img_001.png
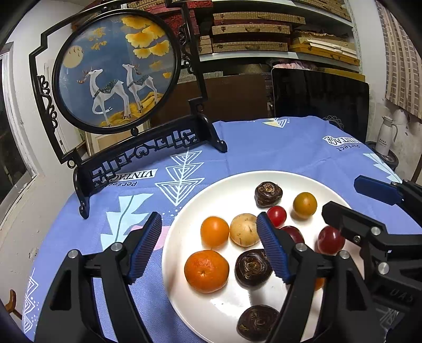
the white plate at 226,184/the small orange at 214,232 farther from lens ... The white plate.
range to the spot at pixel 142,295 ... 15 cm.
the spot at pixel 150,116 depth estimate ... 34 cm.
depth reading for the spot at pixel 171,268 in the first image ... 15 cm.
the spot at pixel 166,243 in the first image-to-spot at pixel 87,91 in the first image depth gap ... 7 cm.
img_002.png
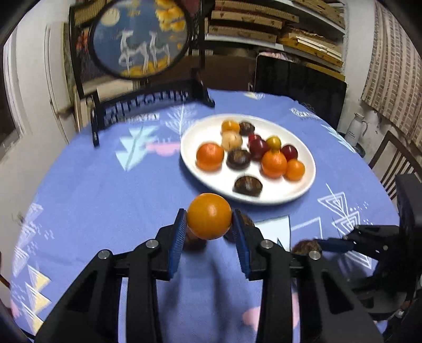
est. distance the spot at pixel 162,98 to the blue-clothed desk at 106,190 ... 35 cm.
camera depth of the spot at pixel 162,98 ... 46 cm.
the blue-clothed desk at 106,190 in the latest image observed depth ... 24 cm.
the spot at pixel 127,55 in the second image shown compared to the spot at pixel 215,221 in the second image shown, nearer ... The spot at pixel 215,221 in the second image shown.
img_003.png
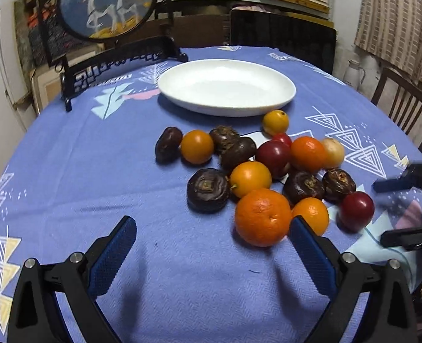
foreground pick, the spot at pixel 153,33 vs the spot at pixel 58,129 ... The spot at pixel 58,129.
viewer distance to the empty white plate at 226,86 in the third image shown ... 35 cm.
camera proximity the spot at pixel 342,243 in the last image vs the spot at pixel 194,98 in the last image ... The spot at pixel 342,243 in the last image.
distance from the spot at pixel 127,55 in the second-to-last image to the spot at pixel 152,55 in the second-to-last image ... 7 cm.
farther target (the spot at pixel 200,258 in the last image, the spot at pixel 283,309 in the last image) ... The spot at pixel 200,258 in the last image.
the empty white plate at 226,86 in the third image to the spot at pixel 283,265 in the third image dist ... 33 cm.
